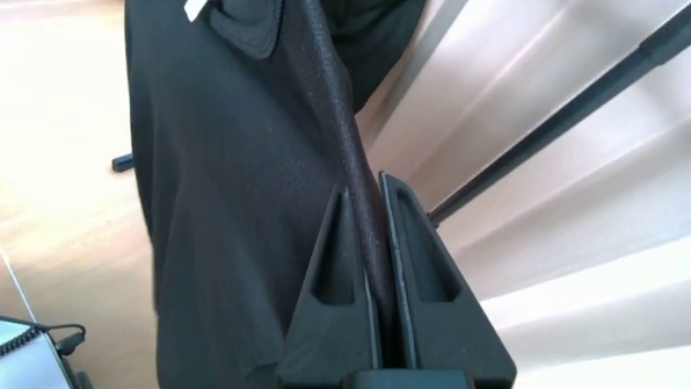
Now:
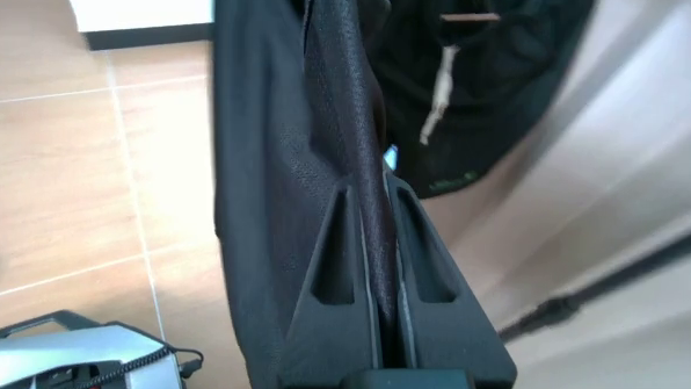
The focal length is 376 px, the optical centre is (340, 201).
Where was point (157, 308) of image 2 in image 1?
[18, 287]
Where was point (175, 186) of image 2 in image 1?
[15, 143]
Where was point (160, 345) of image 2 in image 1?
[26, 327]
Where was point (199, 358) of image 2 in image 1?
[81, 331]
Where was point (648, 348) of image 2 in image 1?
[502, 247]
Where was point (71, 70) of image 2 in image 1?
out of view
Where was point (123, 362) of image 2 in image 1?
out of view
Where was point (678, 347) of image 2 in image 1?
[522, 242]
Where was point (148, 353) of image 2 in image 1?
[12, 338]
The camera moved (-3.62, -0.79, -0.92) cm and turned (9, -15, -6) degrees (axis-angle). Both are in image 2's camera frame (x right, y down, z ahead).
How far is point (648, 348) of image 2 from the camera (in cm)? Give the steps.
Match in image 1: (502, 247)
Lens distortion: too large to triangulate
Estimated depth ≈ 64.9 cm
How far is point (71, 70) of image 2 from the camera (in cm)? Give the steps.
Match in image 1: out of view, so can't triangulate
Estimated depth ≈ 139.6 cm
